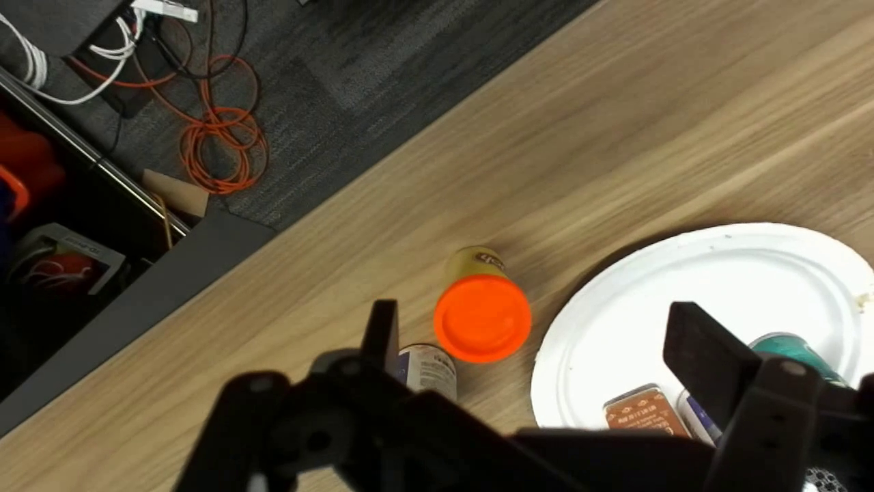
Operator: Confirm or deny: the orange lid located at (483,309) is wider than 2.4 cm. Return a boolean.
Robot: True
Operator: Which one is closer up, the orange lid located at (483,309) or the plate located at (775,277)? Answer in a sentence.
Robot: Comparing the orange lid located at (483,309) with the plate located at (775,277), the nearer to the camera is the orange lid.
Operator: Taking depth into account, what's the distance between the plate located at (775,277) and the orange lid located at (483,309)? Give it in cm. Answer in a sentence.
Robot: A straight line from the plate located at (775,277) to the orange lid located at (483,309) would be 18.7 cm long.
